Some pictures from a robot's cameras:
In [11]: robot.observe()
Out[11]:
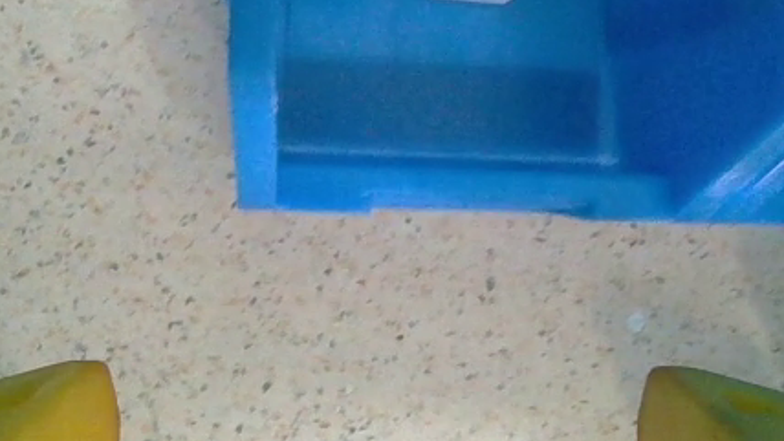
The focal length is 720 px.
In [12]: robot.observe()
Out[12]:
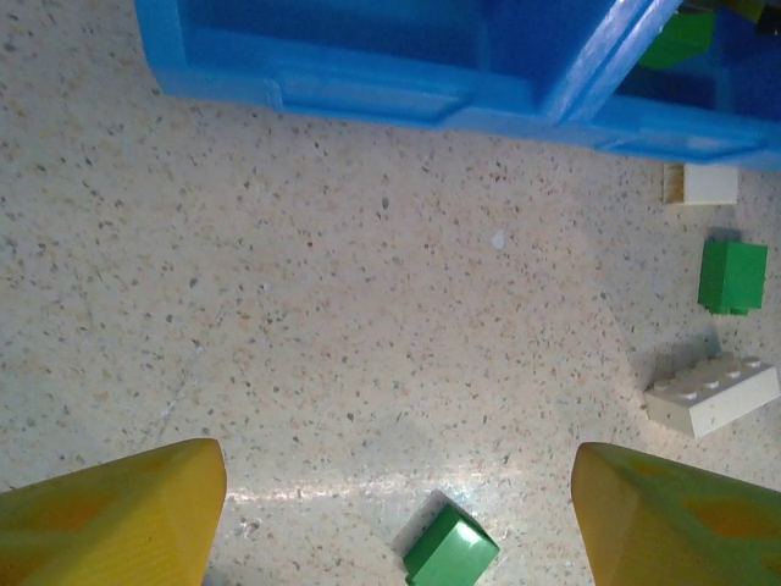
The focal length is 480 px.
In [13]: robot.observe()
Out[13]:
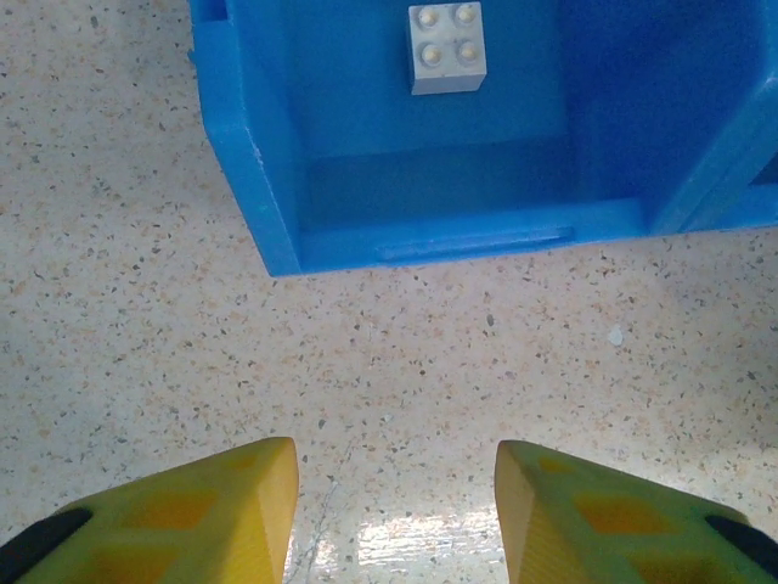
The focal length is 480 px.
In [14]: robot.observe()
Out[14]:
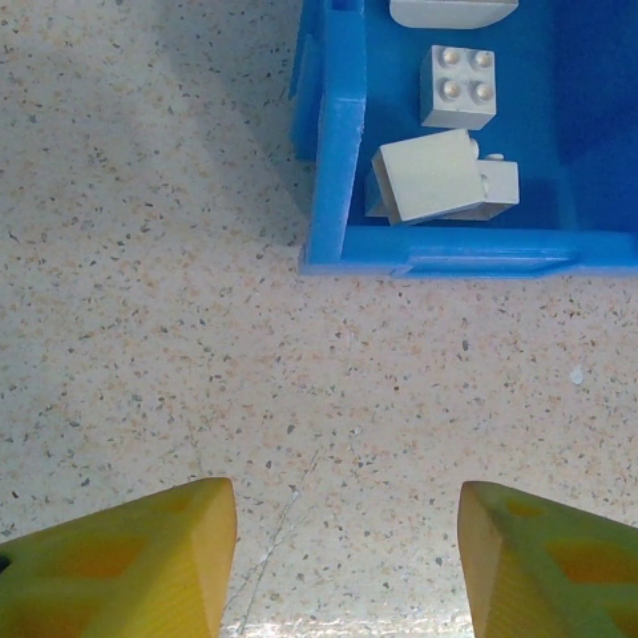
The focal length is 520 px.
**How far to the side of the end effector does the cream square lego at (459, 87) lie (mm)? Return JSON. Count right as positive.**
{"right_mm": 51}

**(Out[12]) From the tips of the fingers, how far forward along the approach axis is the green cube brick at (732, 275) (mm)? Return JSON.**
{"answer_mm": 184}

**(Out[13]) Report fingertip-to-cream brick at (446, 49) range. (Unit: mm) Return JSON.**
{"answer_mm": 178}

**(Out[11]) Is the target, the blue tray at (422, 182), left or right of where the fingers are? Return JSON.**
{"answer": "right"}

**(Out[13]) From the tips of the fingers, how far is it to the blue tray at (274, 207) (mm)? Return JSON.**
{"answer_mm": 81}

